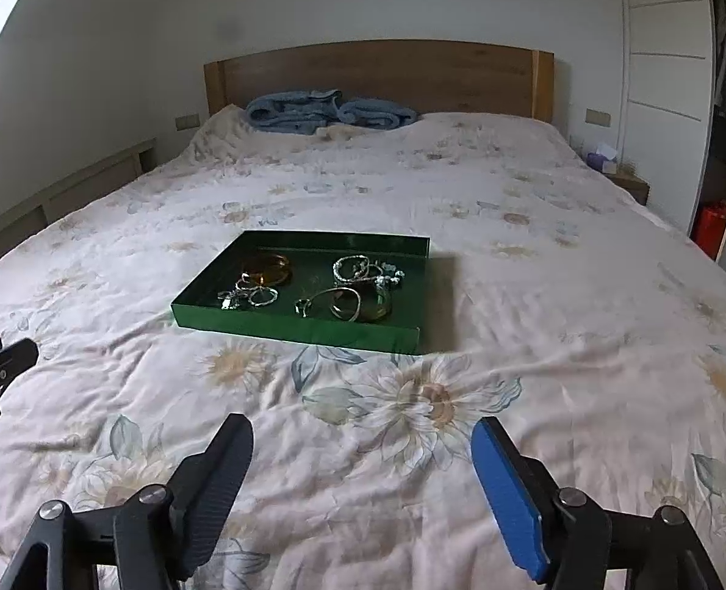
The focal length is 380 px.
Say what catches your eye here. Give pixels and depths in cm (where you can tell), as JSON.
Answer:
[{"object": "bead bracelet", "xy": [354, 268]}, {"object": "wooden headboard", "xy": [385, 71], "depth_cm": 166.7}]

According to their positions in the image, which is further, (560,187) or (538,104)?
(538,104)

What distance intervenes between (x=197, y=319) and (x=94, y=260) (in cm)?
42.9

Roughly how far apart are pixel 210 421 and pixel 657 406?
438 mm

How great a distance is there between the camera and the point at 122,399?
33.1cm

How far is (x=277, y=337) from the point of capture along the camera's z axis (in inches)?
16.08

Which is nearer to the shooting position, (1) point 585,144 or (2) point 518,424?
(2) point 518,424

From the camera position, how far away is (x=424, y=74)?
5.416 feet

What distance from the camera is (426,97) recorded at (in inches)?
67.18

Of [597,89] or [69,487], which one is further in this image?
[597,89]

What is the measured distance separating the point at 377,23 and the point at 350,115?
25.50 inches

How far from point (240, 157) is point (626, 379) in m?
1.492

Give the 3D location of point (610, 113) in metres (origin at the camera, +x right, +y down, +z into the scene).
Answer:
(1.415, -1.077, 1.639)

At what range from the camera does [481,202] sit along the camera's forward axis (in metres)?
0.773

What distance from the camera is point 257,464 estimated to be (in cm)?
27.2

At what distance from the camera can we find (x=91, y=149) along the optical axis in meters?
1.457

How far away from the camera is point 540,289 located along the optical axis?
464 mm

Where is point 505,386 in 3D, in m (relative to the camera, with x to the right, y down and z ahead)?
(0.135, 0.085, 0.331)
